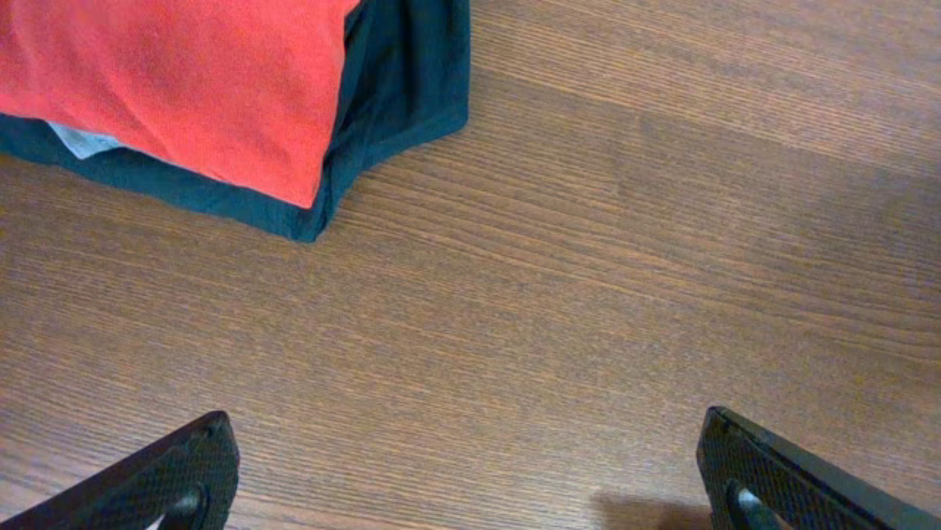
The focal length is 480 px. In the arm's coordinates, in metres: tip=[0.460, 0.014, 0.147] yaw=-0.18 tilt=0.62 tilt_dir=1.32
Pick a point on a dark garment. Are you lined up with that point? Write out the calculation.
Dark garment: at (406, 66)
Where the gripper would land if it went straight down: (454, 377)
Offset right in the image ≈ -0.028 m
Offset up in the image ≈ 0.162 m
Image right, in the arm's axes = (cos(yaw), sin(yaw)) = (cos(-0.18), sin(-0.18)) = (0.984, -0.179)
Image up, in the arm's axes = (-sin(yaw), cos(yaw)) = (0.179, 0.984)
Move = offset right × image right + offset up × image up = -0.028 × (0.984, -0.179) + 0.162 × (0.179, 0.984) = (0.001, 0.164) m
Goal = tip + move = (0.460, 0.014) + (0.001, 0.164) = (0.461, 0.178) m
Length of the move = √(0.001² + 0.164²) = 0.164 m
Lined up (within 0.02 m)? 0.164 ≥ 0.02, so no
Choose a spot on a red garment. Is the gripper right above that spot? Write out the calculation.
Red garment: at (200, 78)
Where the gripper would land if it went straight down: (454, 377)
Offset right in the image ≈ -0.089 m
Offset up in the image ≈ 0.105 m
Image right, in the arm's axes = (cos(yaw), sin(yaw)) = (cos(-0.18), sin(-0.18)) = (0.984, -0.179)
Image up, in the arm's axes = (-sin(yaw), cos(yaw)) = (0.179, 0.984)
Move = offset right × image right + offset up × image up = -0.089 × (0.984, -0.179) + 0.105 × (0.179, 0.984) = (-0.069, 0.119) m
Goal = tip + move = (0.460, 0.014) + (-0.069, 0.119) = (0.391, 0.133) m
Length of the move = √((-0.069)² + 0.119²) = 0.138 m
Lined up (within 0.02 m)? 0.138 ≥ 0.02, so no
